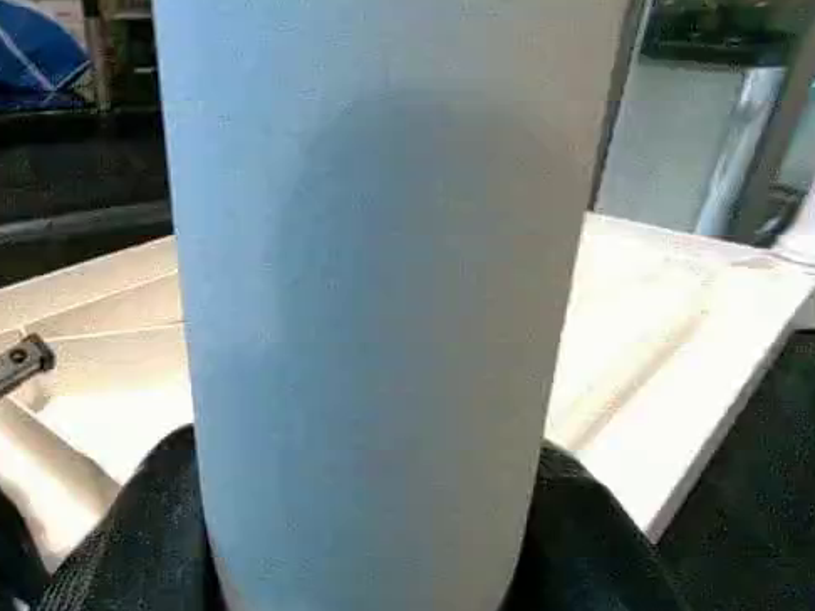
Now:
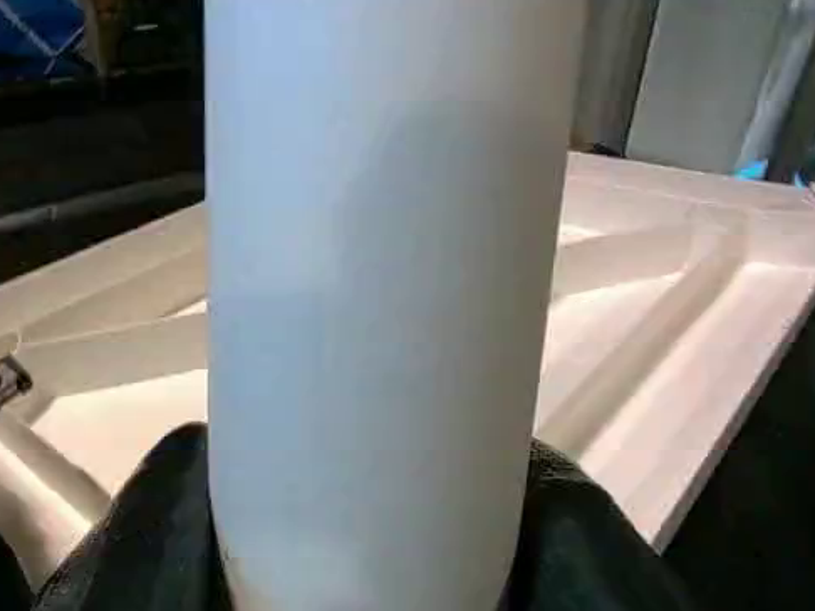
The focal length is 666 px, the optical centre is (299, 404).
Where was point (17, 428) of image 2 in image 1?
[23, 415]
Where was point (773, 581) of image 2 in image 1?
[755, 586]
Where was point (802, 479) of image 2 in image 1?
[776, 499]
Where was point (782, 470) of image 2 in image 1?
[757, 491]
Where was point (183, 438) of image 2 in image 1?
on the gripper
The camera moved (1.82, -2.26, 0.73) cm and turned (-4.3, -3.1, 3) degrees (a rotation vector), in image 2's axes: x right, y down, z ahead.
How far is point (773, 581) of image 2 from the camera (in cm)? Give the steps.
Match in image 1: (755, 586)
Lens distortion: small
Without the rotation = (755, 586) rotated by (4.3, 3.1, -3) degrees = (810, 514)
Disparity in y = 514 - 581 = -67 px
Pixels from centre = 514 - 404 = 110 px
Depth = (focal length * move down - pixels from centre * move ahead) / disparity = (666 * (-2.26) - 110 * 0.73) / (-67) = (-1505.16 - 80.3) / (-67) = -1585.46 / (-67) = 23.7 cm
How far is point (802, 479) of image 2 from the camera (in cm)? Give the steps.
Match in image 1: (776, 499)
Lens distortion: small
Without the rotation = (776, 499) rotated by (4.3, 3.1, -3) degrees = (833, 425)
Disparity in y = 425 - 479 = -54 px
Pixels from centre = 425 - 404 = 21 px
Depth = (focal length * move down - pixels from centre * move ahead) / disparity = (666 * (-2.26) - 21 * 0.73) / (-54) = (-1505.16 - 15.33) / (-54) = -1520.49 / (-54) = 28.2 cm
